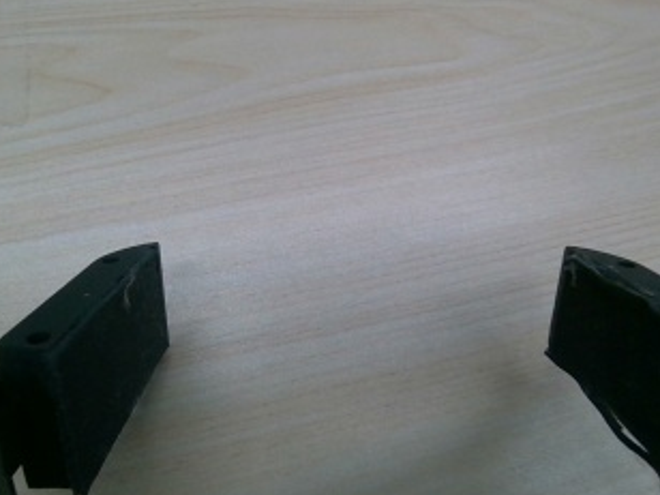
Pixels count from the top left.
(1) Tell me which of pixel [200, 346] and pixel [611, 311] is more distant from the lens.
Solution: Pixel [200, 346]
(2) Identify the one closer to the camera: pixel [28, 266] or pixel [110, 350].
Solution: Pixel [110, 350]
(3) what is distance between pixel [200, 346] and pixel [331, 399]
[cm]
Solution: 3.1 centimeters
